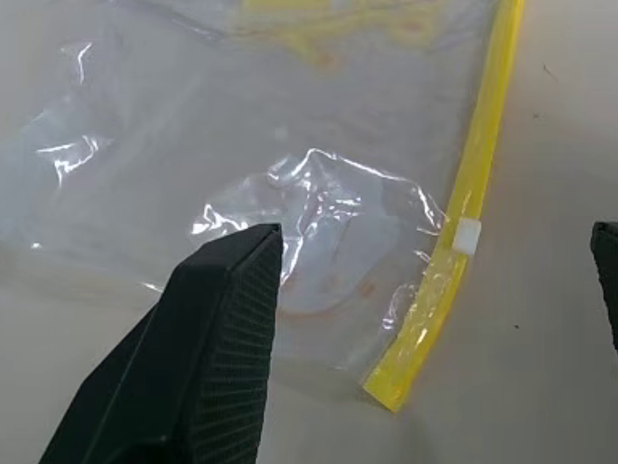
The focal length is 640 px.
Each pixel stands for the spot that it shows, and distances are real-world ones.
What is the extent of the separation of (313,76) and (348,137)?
0.097 feet

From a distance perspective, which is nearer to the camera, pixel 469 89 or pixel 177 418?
pixel 177 418

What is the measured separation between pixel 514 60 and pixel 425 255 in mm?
84

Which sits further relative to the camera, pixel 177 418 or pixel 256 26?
pixel 256 26

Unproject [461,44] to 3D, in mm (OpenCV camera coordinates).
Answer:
(51, -63, 206)

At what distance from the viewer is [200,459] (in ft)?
0.214

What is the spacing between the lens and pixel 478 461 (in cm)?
12.9

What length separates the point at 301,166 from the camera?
179 mm

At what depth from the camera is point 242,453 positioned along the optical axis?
0.255 feet

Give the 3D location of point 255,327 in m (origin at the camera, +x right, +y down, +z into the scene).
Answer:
(-0.007, 0.012, 0.085)

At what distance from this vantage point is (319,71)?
20.2 cm

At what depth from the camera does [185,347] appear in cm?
6.9

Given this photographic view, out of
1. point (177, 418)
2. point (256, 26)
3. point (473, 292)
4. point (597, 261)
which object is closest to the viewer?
point (177, 418)

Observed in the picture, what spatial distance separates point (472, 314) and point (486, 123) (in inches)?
2.59

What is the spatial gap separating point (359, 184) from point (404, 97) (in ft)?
0.124

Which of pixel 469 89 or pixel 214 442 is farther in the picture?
pixel 469 89

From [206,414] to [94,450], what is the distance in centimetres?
1.1

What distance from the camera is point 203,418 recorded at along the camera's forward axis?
6.6 cm

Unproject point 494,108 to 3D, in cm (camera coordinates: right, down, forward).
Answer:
(5.7, -3.8, 18.8)

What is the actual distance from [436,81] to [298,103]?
4.4 cm

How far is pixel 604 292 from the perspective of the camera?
0.317 feet

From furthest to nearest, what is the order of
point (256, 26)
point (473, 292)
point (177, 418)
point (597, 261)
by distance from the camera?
point (256, 26) > point (473, 292) > point (597, 261) > point (177, 418)

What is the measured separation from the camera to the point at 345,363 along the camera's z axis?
147 millimetres
